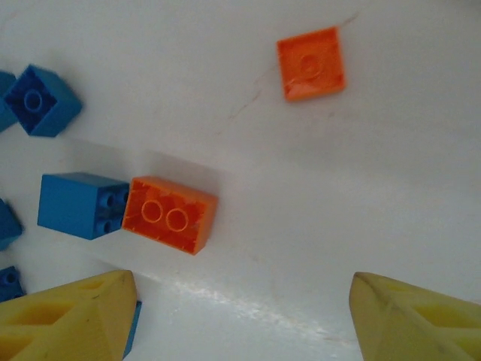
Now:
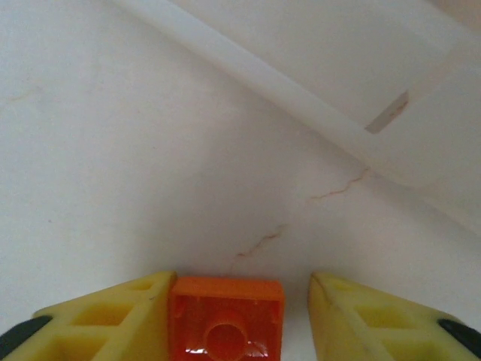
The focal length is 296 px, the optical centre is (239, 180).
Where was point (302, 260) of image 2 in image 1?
[363, 32]
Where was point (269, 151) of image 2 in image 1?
out of view
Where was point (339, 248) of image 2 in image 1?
[385, 23]
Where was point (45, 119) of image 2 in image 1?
out of view
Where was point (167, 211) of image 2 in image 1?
[284, 12]
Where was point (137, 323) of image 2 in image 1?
on the gripper
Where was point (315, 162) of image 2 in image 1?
out of view
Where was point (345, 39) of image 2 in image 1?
out of view
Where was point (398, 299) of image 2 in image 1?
on the gripper
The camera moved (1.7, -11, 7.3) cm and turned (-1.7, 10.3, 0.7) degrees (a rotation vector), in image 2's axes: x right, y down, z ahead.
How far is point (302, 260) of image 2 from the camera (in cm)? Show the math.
Same point in image 1: (363, 32)
Lens distortion: small
Corrected for the turn = (363, 32) rotated by (1.7, -10.3, -0.7) degrees = (304, 28)
Disparity in y = 28 - 260 = -232 px
Pixels from centre = 28 - 180 = -152 px
Depth = (focal length * move down - pixels from centre * move ahead) / disparity = (296 * (-11) - (-152) * 7.3) / (-232) = (-3256 - (-1109.6)) / (-232) = -2146.4 / (-232) = 9.3 cm
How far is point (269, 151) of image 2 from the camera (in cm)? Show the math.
Same point in image 1: out of view, so can't triangulate
Depth by eye ≈ 8.9 cm
